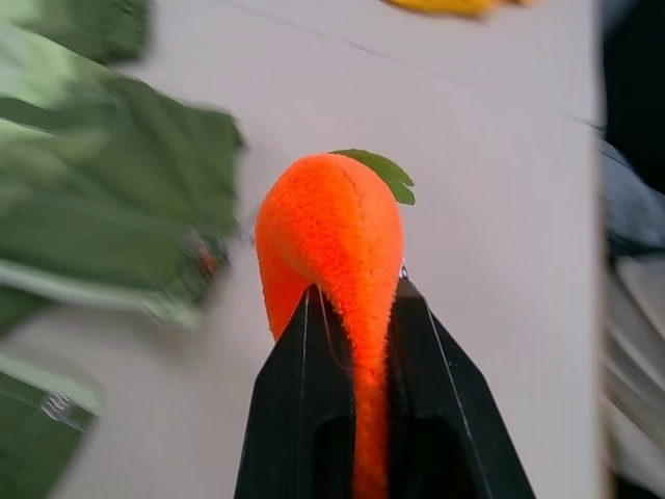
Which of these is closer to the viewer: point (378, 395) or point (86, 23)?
point (378, 395)

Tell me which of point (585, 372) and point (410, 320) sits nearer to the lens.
point (410, 320)

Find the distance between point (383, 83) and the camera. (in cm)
35.4 cm

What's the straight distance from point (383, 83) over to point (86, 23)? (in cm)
24.8 cm

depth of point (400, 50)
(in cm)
38.3 cm

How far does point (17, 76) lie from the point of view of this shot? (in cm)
29.0 cm

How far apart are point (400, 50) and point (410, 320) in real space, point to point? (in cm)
37.5 cm

